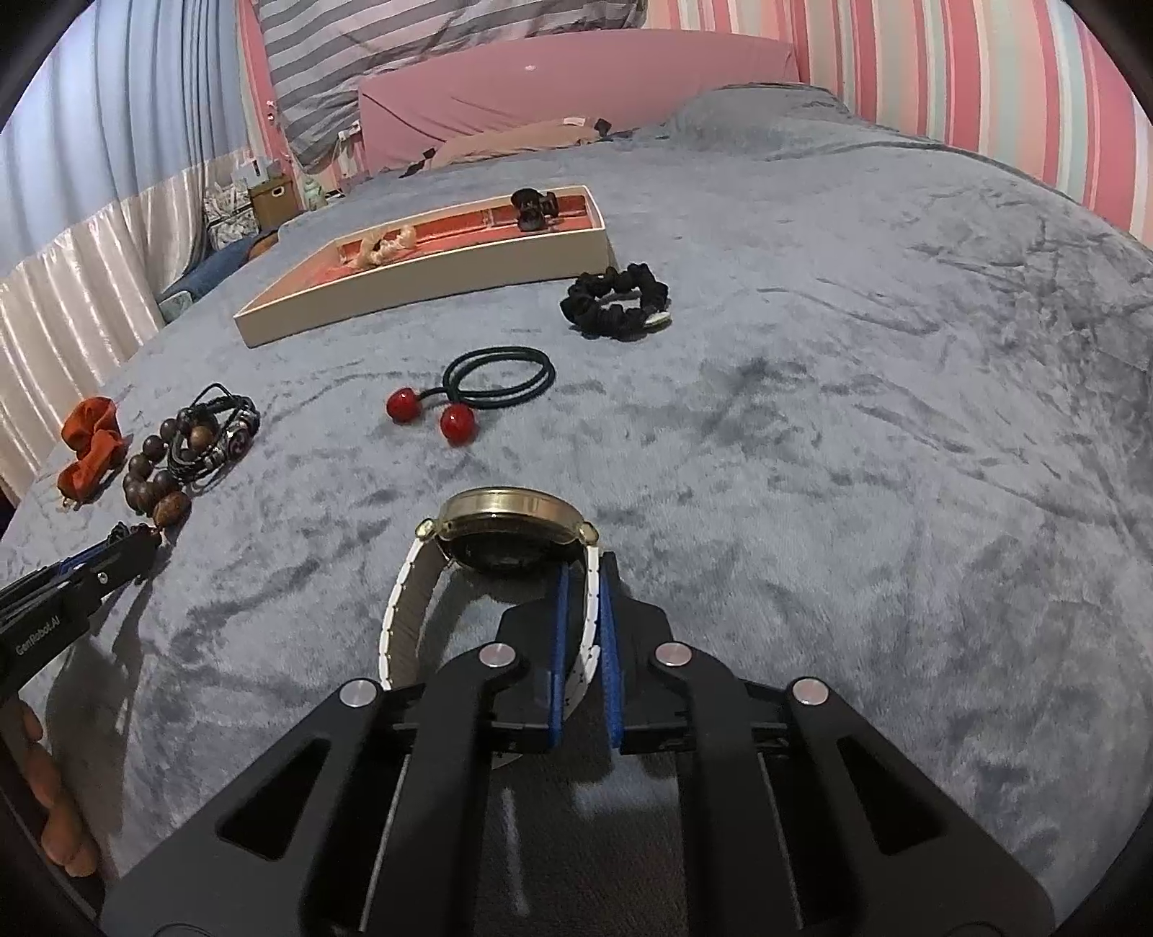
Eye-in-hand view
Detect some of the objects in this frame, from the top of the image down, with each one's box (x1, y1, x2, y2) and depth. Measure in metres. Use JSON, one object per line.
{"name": "brown storage box", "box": [249, 177, 302, 231], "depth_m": 1.597}
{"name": "brown storage box", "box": [234, 185, 614, 347], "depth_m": 0.287}
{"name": "black braided bracelet", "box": [560, 264, 669, 338], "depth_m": 0.242}
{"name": "red cherry hair tie", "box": [386, 346, 556, 445], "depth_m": 0.183}

